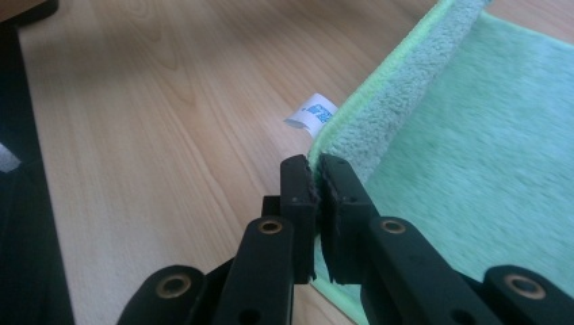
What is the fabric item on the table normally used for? It is normally used for wiping, cleaning or drying things.
Is the towel at (474,136) less than 40 cm away from where the picture was taken? Return a boolean. true
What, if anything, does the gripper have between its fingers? It is pinching the folded edge of a light green cloth.
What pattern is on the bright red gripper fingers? The gripper fingers are black, not red.
Verify: the spot at (543,90) has smaller depth from the camera than the spot at (178,37). Return a boolean. true
The small white label at (310,113) or the spot at (76,31), farther from camera? the spot at (76,31)
